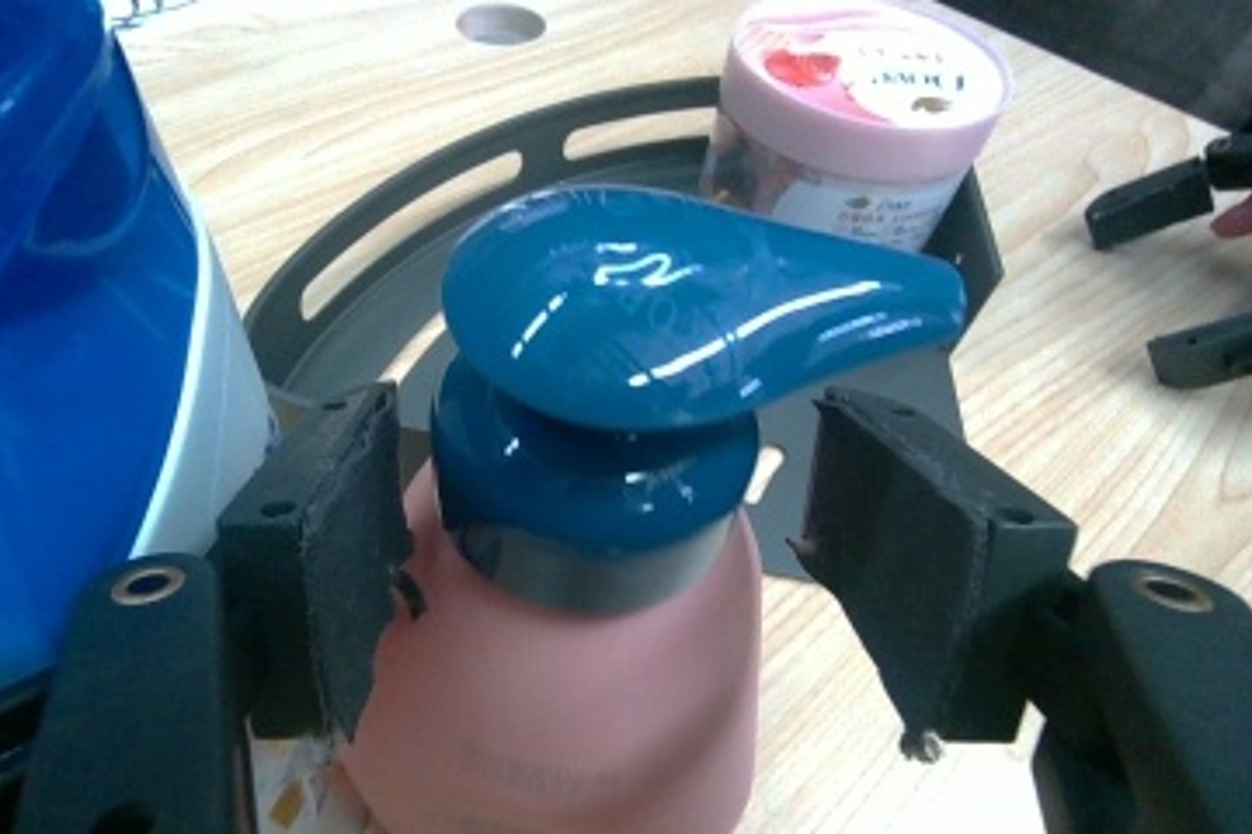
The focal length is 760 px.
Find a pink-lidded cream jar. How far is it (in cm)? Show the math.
Pixel: (864, 92)
Opposite edges: (720, 87), (981, 146)
Size in the image = √((981 − 720)² + (146 − 87)²) = 268 px
Real size ≈ 8.8 cm
Distance from the camera = focal length × real size / size in the image = 760 × 8.8 / 268 = 25.0 cm
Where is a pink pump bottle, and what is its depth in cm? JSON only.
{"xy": [648, 311], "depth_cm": 6.9}
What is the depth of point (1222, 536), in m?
0.23
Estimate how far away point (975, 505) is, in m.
0.07
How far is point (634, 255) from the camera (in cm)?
7.2
